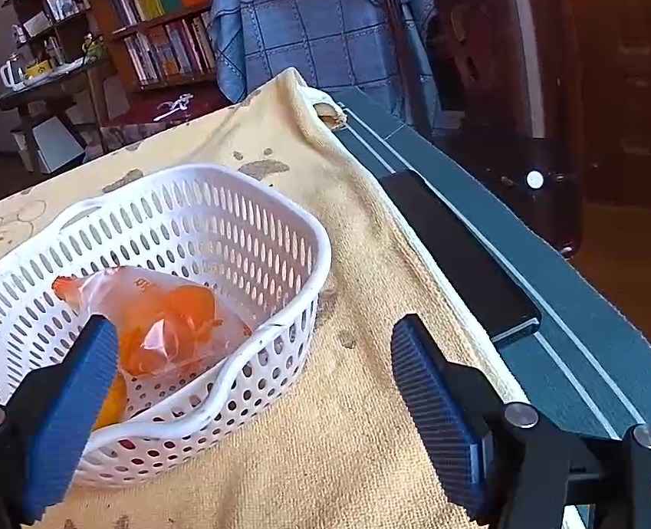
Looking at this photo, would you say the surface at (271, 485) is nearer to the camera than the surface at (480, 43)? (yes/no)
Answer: yes
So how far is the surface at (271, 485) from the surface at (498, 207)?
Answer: approx 220 mm
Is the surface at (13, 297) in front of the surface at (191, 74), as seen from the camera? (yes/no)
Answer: yes
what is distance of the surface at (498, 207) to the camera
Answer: The surface at (498, 207) sits about 299 mm away.
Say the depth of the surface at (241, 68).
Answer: Estimated at 1223 mm.
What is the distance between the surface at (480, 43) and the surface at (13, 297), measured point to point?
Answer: I get 969 mm.
